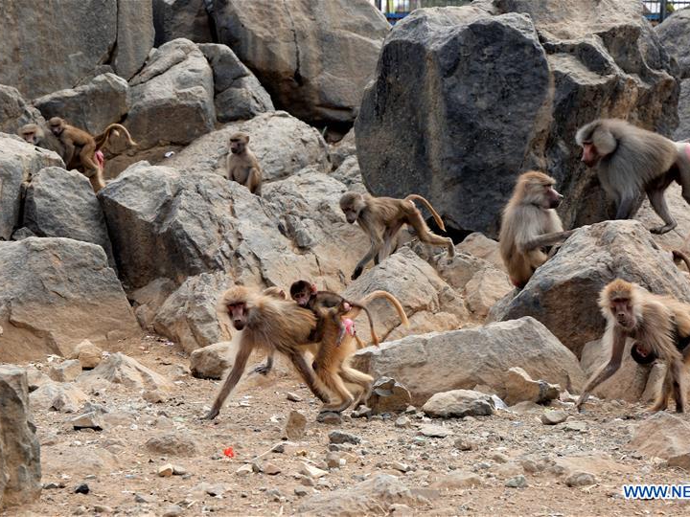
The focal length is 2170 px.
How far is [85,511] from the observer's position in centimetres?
955

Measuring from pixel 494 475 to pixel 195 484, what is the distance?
1.50 metres

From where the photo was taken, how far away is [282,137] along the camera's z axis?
3103 cm

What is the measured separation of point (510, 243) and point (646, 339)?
5.92 meters

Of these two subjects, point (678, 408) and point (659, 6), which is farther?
point (659, 6)

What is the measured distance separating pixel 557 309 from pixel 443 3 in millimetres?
26887

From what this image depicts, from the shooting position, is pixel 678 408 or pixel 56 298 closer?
pixel 678 408

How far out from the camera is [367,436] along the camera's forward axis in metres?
12.5

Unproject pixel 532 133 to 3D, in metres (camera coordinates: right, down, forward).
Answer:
(2.12, -1.41, 24.57)

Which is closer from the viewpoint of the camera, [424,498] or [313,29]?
[424,498]

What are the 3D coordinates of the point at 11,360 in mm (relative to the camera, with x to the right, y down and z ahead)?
(-2815, 863, 18356)

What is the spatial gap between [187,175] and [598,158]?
4.30 m

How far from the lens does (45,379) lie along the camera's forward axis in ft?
51.8

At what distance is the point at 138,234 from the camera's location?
21.8 m

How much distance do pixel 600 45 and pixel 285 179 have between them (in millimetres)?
4651

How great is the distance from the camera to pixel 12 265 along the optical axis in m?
19.4

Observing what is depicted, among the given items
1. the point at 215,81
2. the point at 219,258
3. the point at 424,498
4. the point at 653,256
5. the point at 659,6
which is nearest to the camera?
the point at 424,498

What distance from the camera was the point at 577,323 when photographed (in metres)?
16.6

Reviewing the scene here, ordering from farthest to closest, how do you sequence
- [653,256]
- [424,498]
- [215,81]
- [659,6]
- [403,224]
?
[659,6] → [215,81] → [403,224] → [653,256] → [424,498]

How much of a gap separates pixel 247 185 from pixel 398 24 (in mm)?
2738

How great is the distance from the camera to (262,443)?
12.2 meters

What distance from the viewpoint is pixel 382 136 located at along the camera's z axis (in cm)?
2644

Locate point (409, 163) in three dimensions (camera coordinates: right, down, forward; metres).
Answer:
(0.77, -1.14, 25.97)
